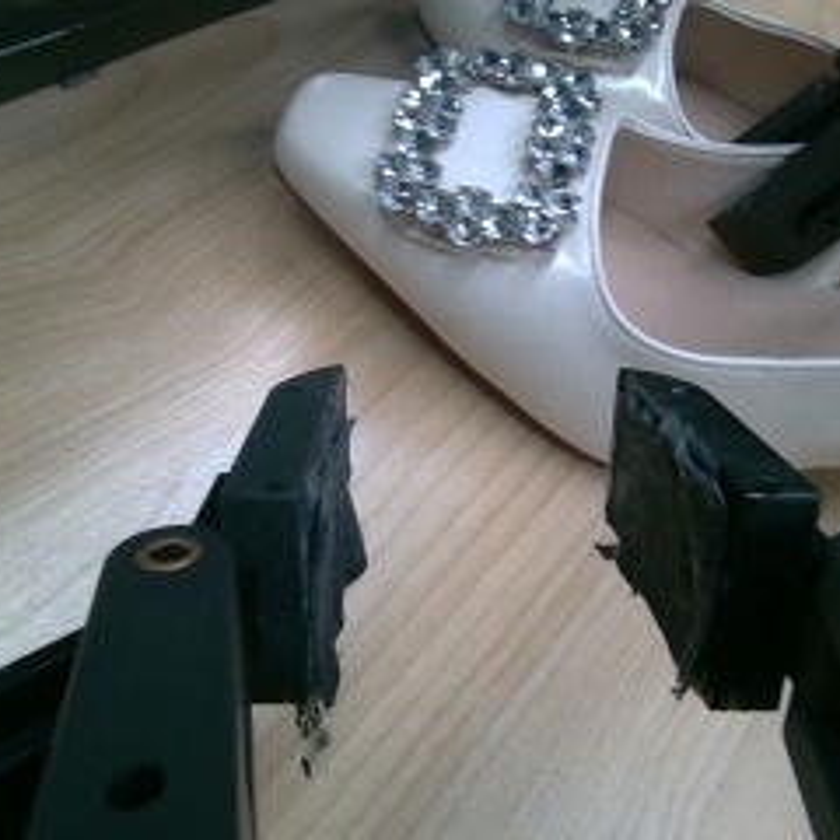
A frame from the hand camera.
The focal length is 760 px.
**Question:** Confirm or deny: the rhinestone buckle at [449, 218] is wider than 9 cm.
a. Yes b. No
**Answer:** b

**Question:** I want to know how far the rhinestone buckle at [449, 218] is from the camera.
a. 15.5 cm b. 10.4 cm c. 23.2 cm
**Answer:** a

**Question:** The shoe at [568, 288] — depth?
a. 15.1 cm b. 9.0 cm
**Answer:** a

